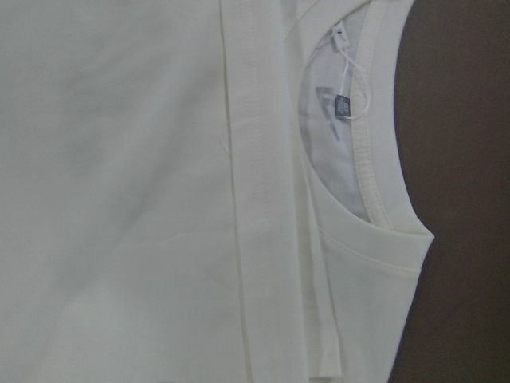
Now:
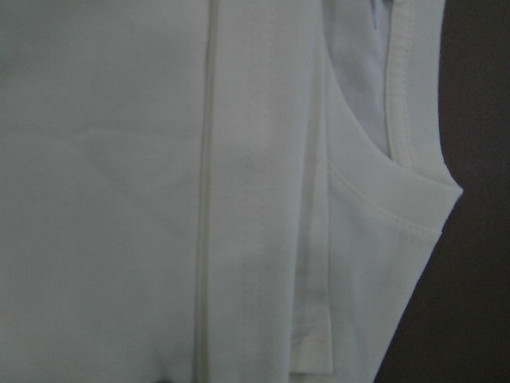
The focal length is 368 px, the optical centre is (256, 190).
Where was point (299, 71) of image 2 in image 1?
[291, 178]
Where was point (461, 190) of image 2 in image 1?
[433, 236]
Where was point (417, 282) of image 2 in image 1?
[411, 309]
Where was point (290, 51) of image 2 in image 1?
[283, 168]
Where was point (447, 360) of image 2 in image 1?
[453, 373]
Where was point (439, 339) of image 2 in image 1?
[441, 355]
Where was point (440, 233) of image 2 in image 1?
[420, 271]
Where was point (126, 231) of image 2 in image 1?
[201, 287]
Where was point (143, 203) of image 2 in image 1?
[208, 271]
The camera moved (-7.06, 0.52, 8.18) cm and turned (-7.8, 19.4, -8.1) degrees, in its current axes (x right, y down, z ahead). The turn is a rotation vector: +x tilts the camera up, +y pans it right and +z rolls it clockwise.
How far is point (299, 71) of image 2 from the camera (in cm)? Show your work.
In image 1: (291, 178)
Lens distortion: small
With the camera's turn undone = (291, 178) rotated by (7.8, -19.4, 8.1) degrees = (169, 122)
Parallax in x = 169 - 299 = -130 px
Pixels from centre = 169 - 256 = -87 px
Depth = (focal length * move right - pixels from centre * move ahead) / parallax = (368 * (-7.06) - (-87) * 8.18) / (-130) = (-2598.08 - (-711.66)) / (-130) = -1886.42 / (-130) = 14.5 cm
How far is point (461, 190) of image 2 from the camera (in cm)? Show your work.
In image 1: (433, 236)
Lens distortion: small
With the camera's turn undone = (433, 236) rotated by (7.8, -19.4, 8.1) degrees = (292, 197)
Parallax in x = 292 - 461 = -169 px
Pixels from centre = 292 - 256 = 36 px
Depth = (focal length * move right - pixels from centre * move ahead) / parallax = (368 * (-7.06) - 36 * 8.18) / (-169) = (-2598.08 - 294.48) / (-169) = -2892.56 / (-169) = 17.1 cm
